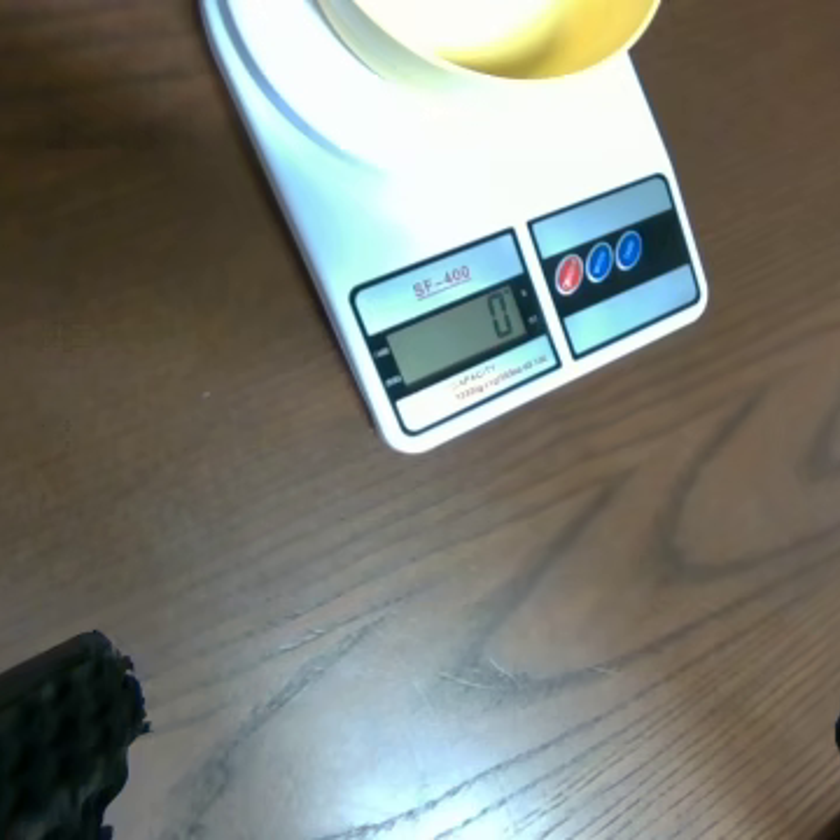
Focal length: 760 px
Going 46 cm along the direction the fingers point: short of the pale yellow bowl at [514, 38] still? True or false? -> False.
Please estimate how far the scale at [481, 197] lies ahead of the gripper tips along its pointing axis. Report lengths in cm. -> 21.0
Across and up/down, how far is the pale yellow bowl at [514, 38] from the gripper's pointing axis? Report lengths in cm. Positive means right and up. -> [0.6, 7.6]
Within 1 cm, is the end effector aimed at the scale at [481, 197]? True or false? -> False.
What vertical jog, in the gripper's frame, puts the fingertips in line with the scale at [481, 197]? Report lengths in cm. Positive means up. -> 2.4
